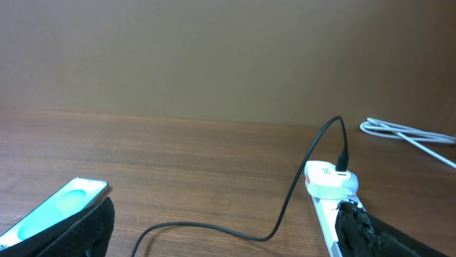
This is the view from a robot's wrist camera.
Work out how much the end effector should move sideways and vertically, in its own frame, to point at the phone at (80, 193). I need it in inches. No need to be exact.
9 in to the left, 7 in down
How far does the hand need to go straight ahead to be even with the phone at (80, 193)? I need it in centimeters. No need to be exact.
approx. 21 cm
